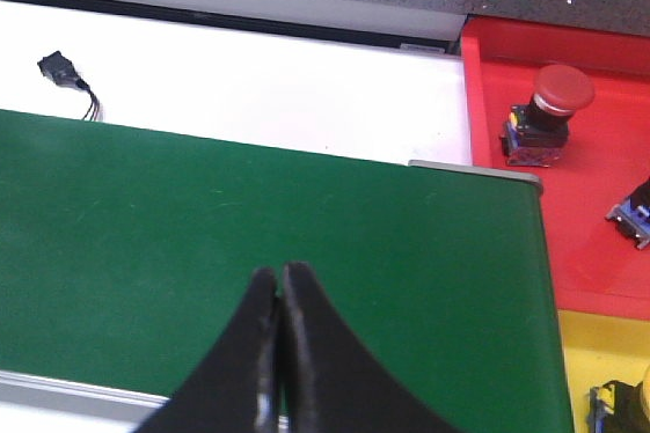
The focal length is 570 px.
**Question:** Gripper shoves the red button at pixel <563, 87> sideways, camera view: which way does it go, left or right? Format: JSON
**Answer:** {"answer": "right"}

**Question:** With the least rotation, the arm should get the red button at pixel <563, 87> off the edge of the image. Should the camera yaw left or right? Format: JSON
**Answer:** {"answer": "left"}

